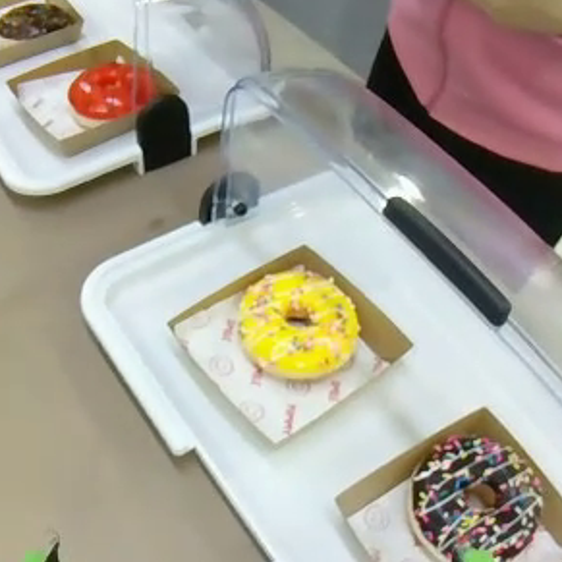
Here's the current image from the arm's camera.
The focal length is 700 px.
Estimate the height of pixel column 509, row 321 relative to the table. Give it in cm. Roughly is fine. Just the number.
19
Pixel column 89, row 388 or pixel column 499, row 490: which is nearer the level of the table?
pixel column 89, row 388
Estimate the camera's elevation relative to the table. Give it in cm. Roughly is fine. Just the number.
46
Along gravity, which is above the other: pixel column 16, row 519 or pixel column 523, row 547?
pixel column 523, row 547
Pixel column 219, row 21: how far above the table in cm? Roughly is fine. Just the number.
12
